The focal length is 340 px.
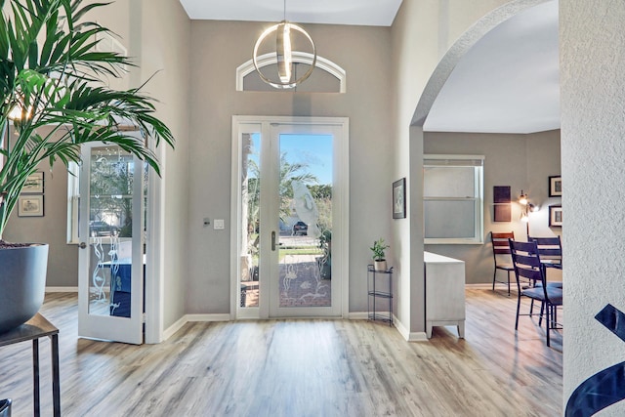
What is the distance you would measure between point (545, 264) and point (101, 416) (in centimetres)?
393

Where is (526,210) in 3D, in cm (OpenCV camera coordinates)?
(405, 4, 632)

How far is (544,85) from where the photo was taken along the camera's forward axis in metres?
4.38

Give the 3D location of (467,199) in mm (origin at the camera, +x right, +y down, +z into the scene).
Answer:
(2922, -166, 6324)

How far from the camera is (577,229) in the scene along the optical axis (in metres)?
1.33

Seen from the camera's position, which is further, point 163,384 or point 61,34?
point 163,384

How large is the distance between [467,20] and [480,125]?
14.0ft

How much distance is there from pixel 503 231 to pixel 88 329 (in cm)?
660

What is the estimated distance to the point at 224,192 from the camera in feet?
13.0

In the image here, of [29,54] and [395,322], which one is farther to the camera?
[395,322]

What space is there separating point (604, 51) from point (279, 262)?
338 centimetres

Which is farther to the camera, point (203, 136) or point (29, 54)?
point (203, 136)

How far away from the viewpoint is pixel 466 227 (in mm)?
6336

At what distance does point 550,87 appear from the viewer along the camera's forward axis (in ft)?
14.6

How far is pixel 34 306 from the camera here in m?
1.16

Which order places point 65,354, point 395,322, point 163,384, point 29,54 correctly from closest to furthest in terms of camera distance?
point 29,54 → point 163,384 → point 65,354 → point 395,322

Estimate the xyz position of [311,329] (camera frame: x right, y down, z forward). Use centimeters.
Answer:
(-2, 130, 359)

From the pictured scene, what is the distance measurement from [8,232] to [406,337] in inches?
243

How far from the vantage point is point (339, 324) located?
3.76 m

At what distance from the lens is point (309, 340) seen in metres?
3.28

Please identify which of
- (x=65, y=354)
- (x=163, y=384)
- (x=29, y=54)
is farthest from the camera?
(x=65, y=354)

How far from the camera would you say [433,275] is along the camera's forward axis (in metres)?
3.39

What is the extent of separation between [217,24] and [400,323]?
13.2 feet
